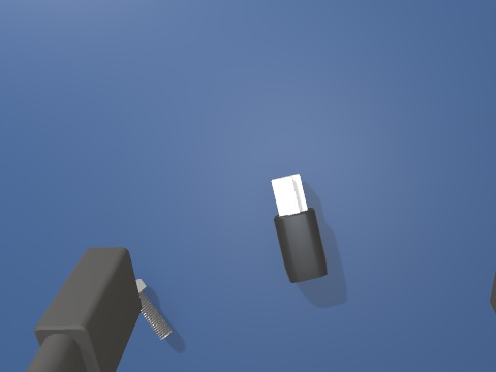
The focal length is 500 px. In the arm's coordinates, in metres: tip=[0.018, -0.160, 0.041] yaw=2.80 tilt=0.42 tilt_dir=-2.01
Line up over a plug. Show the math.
Plug: at (298, 231)
Going straight down, the gripper lands at: (304, 225)
Offset right in the picture ≈ -0.003 m
Offset up in the picture ≈ -0.002 m
Picture right, in the arm's axes = (cos(yaw), sin(yaw)) = (cos(2.80), sin(2.80)) = (-0.942, 0.335)
Picture up, in the arm's axes = (-sin(yaw), cos(yaw)) = (-0.335, -0.942)
Move = offset right × picture right + offset up × picture up = -0.003 × (-0.942, 0.335) + (-0.002) × (-0.335, -0.942) = (0.003, 0.001) m
Target = tip + move = (0.018, -0.160) + (0.003, 0.001) = (0.021, -0.159) m
Length of the move = √(0.003² + 0.001²) = 0.003 m
Lined up before the move (within 0.02 m)? 0.003 < 0.02, so yes
